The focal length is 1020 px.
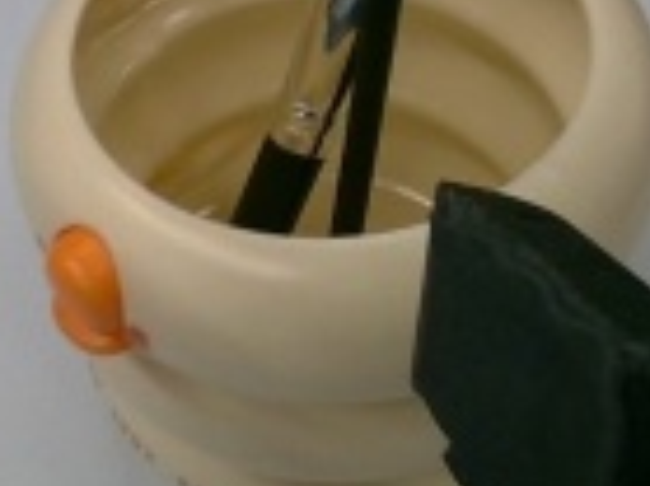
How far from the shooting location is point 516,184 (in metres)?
0.145

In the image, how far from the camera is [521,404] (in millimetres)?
88

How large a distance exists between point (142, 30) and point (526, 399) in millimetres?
126

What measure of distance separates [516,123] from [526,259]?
12.9cm

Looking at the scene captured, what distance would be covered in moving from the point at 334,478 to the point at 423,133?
3.37 inches

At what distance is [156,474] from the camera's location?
0.730ft

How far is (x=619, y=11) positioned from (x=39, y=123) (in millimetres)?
89

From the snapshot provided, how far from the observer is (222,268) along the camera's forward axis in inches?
5.52

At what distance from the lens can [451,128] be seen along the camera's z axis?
9.01 inches

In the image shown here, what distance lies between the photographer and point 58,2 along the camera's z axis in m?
0.166

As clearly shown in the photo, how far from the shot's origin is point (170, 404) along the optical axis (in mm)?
173

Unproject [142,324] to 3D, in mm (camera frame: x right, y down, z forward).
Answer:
(-26, 12, 146)

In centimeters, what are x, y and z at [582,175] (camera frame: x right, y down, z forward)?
(3.4, -1.0, 15.0)

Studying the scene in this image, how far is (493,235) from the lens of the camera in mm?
94

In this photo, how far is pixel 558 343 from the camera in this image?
3.25 inches

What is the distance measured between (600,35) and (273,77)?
0.260 feet

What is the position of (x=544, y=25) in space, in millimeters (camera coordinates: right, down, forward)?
(37, -38, 188)
